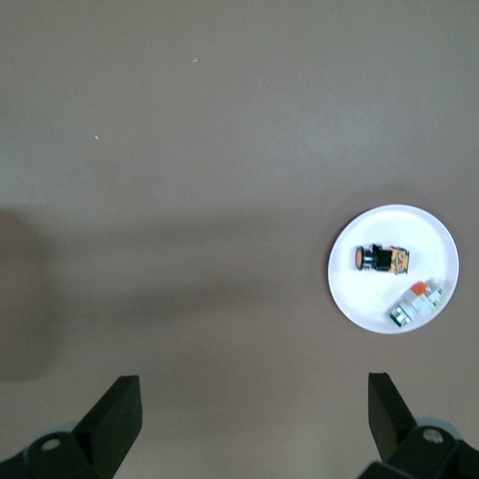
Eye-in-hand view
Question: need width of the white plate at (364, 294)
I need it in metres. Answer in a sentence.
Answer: For the white plate at (364, 294), the width is 0.184 meters.

